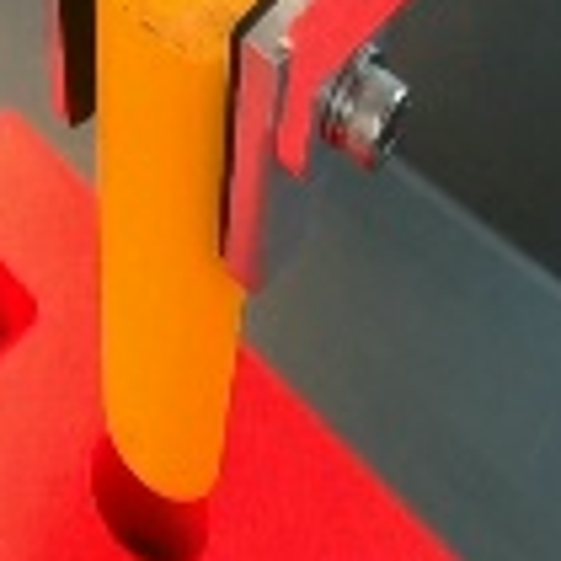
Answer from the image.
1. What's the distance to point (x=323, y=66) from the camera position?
~0.109m
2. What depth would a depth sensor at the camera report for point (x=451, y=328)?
~0.334m
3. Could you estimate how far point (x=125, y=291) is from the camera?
~0.155m
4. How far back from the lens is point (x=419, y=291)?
~0.341m
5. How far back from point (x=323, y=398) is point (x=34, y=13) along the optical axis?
~0.087m
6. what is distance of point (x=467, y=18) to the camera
~0.340m
